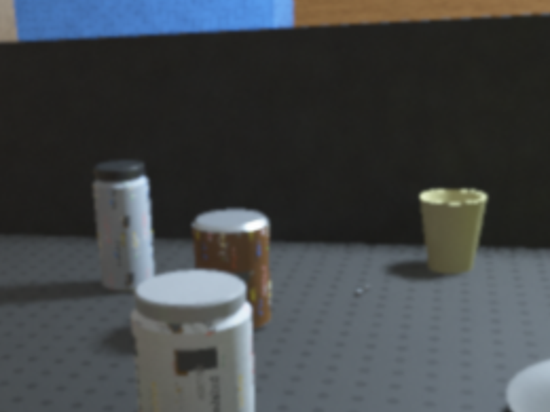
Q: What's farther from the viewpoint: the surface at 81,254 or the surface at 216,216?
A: the surface at 81,254
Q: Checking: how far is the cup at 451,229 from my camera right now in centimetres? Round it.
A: around 99 centimetres
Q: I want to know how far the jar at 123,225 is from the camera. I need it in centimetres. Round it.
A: around 94 centimetres
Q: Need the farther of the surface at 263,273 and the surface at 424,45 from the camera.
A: the surface at 424,45
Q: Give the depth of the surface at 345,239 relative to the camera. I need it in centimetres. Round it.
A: around 114 centimetres
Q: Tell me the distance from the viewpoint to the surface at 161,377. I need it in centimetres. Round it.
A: around 60 centimetres
